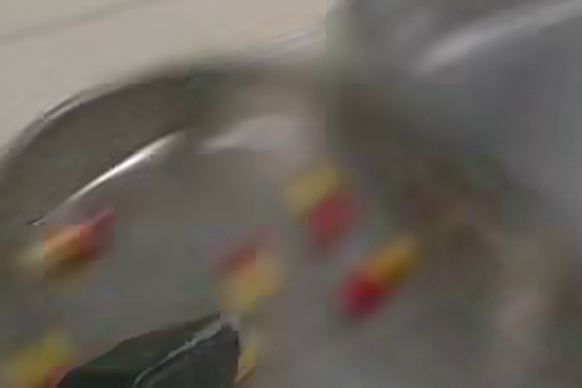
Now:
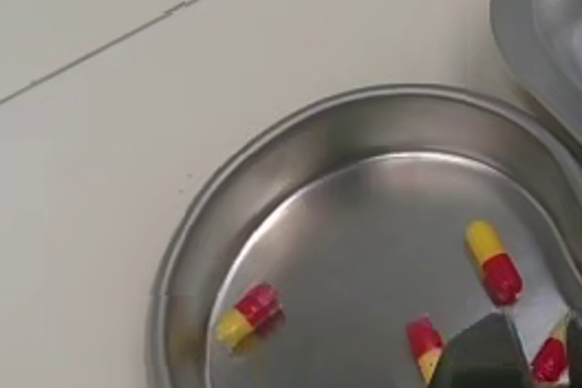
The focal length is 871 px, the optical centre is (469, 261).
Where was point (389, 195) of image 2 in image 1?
[235, 152]
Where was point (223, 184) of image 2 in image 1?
[75, 112]
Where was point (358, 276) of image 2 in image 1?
[195, 211]
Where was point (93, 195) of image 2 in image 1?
out of view
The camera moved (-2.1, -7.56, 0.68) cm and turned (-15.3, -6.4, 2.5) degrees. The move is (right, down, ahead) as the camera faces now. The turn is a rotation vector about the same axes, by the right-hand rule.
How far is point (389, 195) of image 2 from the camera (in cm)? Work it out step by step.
In image 1: (235, 152)
Lens distortion: small
Corrected for the turn = (235, 152) rotated by (15.3, 6.4, -2.5) degrees = (315, -84)
Shift in y = -84 − 195 = -279 px
Pixels from centre = -84 − 261 = -345 px
Depth = (focal length × move down − pixels from centre × move ahead) ÷ shift = (871 × (-7.56) − (-345) × 0.68) ÷ (-279) = (-6584.76 − (-234.6)) ÷ (-279) = -6350.16 ÷ (-279) = 22.8 cm
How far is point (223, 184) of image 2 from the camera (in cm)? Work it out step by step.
In image 1: (75, 112)
Lens distortion: small
Corrected for the turn = (75, 112) rotated by (15.3, 6.4, -2.5) degrees = (149, -116)
Shift in y = -116 − 184 = -300 px
Pixels from centre = -116 − 261 = -377 px
Depth = (focal length × move down − pixels from centre × move ahead) ÷ shift = (871 × (-7.56) − (-377) × 0.68) ÷ (-300) = (-6584.76 − (-256.36)) ÷ (-300) = -6328.4 ÷ (-300) = 21.1 cm
